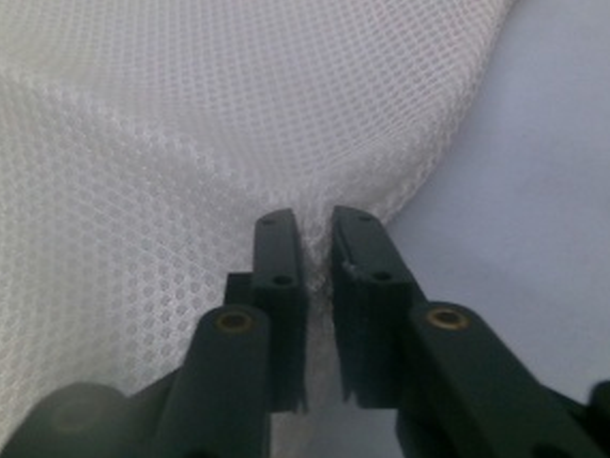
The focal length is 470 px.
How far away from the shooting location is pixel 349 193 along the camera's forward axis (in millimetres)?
115

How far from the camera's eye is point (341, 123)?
0.145 meters

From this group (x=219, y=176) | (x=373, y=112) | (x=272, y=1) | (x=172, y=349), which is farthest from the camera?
(x=272, y=1)

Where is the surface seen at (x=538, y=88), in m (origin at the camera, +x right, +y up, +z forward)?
(0.077, 0.047, 0.159)

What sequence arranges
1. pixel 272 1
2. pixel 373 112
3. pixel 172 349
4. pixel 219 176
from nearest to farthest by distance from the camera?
pixel 172 349
pixel 219 176
pixel 373 112
pixel 272 1

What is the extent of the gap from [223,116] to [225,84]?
0.015 metres

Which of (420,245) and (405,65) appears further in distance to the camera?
(405,65)

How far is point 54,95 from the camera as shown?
0.444 feet

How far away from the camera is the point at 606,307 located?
0.124 meters

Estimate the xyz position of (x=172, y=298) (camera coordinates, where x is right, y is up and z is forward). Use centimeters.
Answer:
(-2.9, -1.5, 10.0)

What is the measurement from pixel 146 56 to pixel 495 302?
0.455ft

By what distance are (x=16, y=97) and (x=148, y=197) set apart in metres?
0.065

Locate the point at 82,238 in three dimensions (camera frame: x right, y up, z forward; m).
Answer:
(-0.055, -0.002, 0.111)

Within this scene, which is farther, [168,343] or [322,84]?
[322,84]

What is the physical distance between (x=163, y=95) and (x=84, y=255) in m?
0.069

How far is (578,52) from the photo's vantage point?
16.8cm

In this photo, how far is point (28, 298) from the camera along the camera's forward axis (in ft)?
0.329

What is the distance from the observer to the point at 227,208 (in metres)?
0.112

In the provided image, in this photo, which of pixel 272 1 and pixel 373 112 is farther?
pixel 272 1

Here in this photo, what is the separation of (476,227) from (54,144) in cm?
12.3

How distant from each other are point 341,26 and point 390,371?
0.432 feet

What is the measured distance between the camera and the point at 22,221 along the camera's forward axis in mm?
116

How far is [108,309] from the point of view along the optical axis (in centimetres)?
9.9
